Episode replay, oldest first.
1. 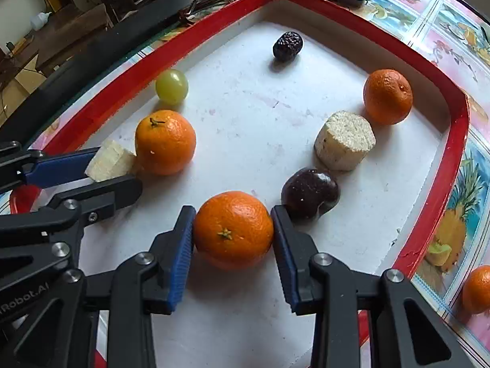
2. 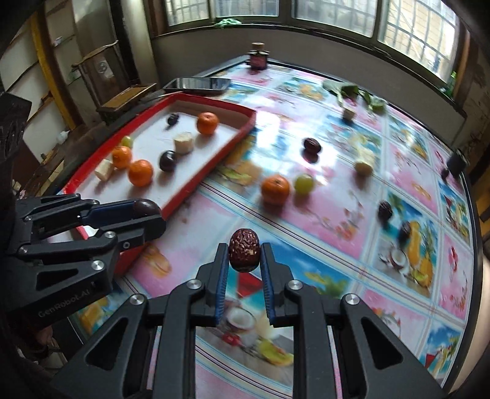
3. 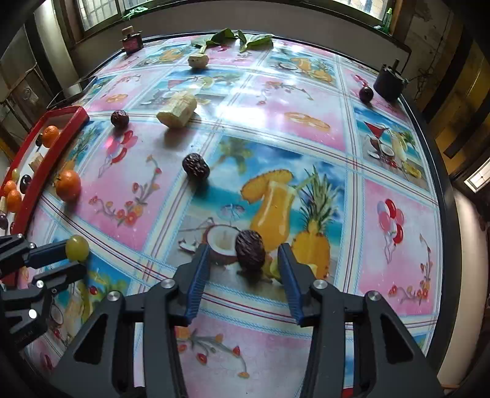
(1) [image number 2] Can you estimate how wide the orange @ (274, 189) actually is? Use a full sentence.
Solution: The span of the orange @ (274, 189) from edge to edge is 31 mm.
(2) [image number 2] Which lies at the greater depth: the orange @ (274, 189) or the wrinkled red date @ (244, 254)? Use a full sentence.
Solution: Comparing how far the orange @ (274, 189) and the wrinkled red date @ (244, 254) are from the camera, the farther is the orange.
